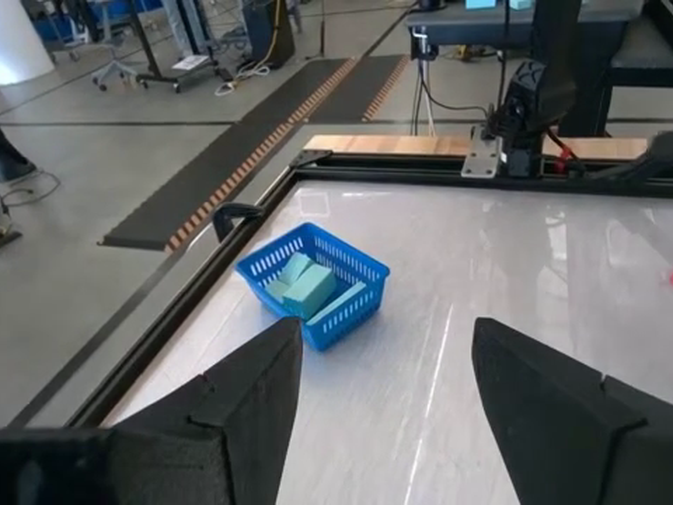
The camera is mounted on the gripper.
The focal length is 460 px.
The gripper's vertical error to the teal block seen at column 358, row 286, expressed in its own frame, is 15.1 centimetres down.
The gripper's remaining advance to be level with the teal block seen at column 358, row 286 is 37.3 centimetres.
